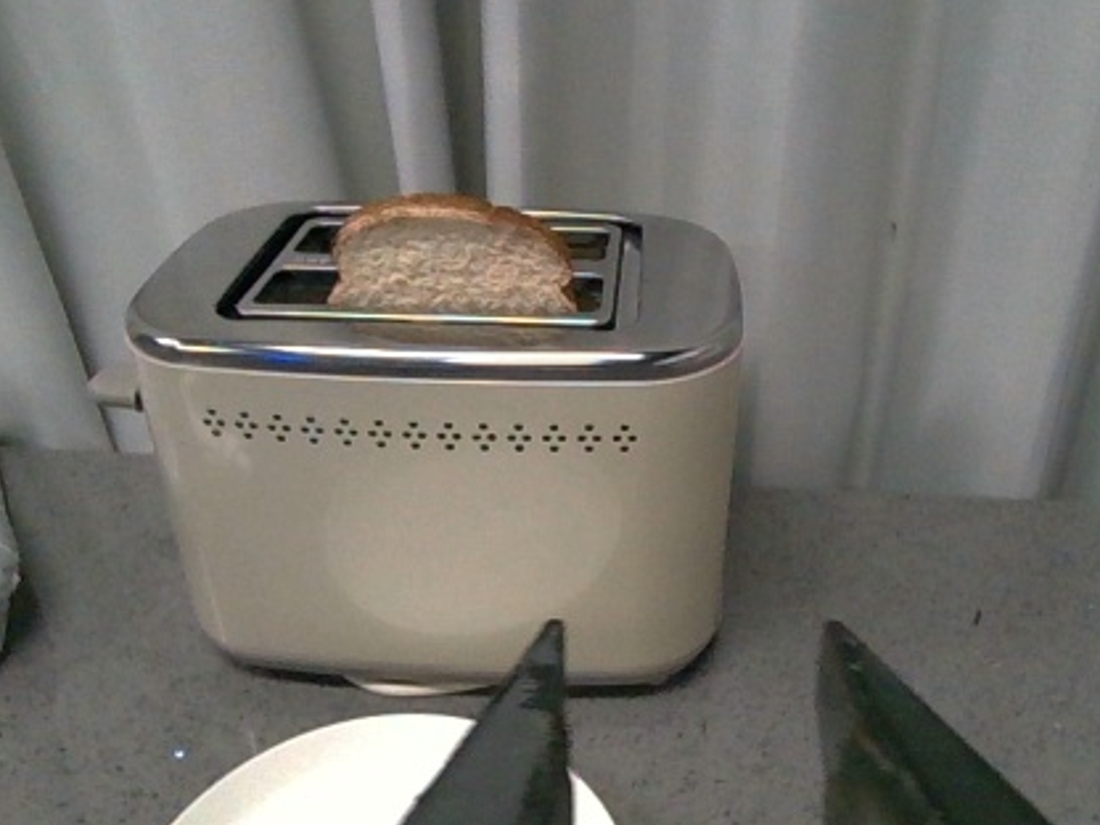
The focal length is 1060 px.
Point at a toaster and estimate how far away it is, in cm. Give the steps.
Pixel: (403, 490)
Edge pixels: (153, 438), (734, 456)
Span in the image = sqrt((734 - 153)**2 + (456 - 438)**2) = 581 px
Real span ~ 23.7 cm
Depth = focal length * real span / span in the image = 1060 * 23.7 / 581 = 43.2 cm
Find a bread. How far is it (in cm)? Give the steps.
Pixel: (413, 255)
Edge pixels: (335, 252), (570, 257)
Span in the image = sqrt((570 - 335)**2 + (257 - 252)**2) = 235 px
Real span ~ 9.0 cm
Depth = focal length * real span / span in the image = 1060 * 9.0 / 235 = 40.6 cm
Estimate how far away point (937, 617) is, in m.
0.535
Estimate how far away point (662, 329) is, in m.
0.407
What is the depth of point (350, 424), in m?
0.405
